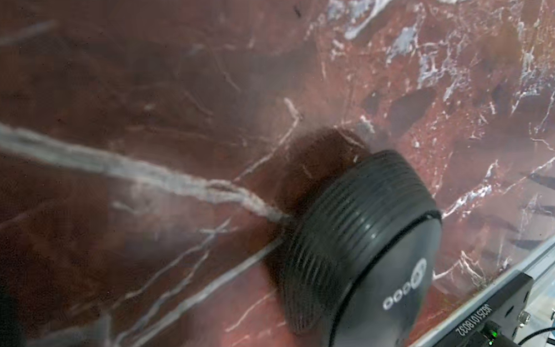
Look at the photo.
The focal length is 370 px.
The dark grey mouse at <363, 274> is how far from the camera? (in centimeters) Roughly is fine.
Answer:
Roughly 10 centimeters from the viewpoint.
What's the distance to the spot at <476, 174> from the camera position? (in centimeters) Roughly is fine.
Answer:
Maybe 19 centimeters.
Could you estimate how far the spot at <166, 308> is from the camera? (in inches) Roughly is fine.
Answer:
Maybe 4 inches.
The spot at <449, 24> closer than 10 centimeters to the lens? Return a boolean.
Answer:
False
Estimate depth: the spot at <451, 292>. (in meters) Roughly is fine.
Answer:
It's 0.22 meters away.
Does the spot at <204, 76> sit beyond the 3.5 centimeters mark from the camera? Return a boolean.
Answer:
True
